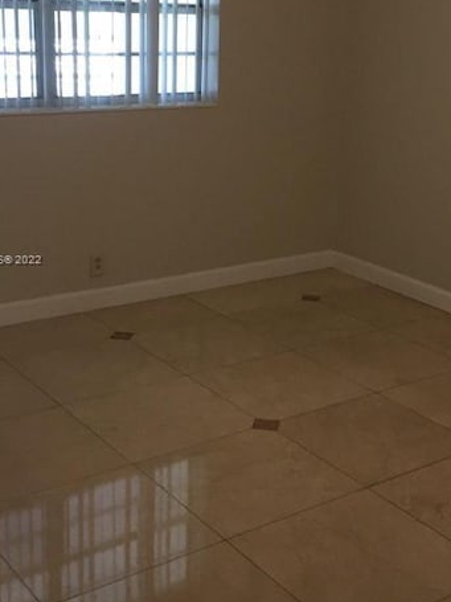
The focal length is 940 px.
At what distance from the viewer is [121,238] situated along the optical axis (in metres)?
4.93

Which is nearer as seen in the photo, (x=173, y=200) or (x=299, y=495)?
(x=299, y=495)

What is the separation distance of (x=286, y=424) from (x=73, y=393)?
90 cm

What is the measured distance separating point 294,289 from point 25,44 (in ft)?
6.52

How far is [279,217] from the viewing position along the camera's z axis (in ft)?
17.9

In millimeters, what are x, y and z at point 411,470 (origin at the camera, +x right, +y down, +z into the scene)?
(668, 605, 3364)

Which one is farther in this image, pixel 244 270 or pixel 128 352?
pixel 244 270

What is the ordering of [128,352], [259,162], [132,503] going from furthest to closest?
[259,162], [128,352], [132,503]

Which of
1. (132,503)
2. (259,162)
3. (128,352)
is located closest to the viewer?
(132,503)

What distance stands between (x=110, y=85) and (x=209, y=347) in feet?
4.54

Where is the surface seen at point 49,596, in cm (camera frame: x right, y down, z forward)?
(-48, 81, 269)

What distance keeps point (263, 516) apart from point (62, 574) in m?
0.66

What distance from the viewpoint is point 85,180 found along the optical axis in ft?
15.5

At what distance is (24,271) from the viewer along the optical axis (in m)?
4.68

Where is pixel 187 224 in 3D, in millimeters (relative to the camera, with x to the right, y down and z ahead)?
(-206, -416, 5121)

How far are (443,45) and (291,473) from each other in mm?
2553

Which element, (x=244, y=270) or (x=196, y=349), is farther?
(x=244, y=270)

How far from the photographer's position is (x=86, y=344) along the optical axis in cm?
448

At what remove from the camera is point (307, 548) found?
114 inches

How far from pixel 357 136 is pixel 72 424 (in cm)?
262

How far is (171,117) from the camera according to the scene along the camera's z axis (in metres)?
4.88

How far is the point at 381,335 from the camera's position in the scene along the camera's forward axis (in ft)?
15.4

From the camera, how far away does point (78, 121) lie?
461 cm
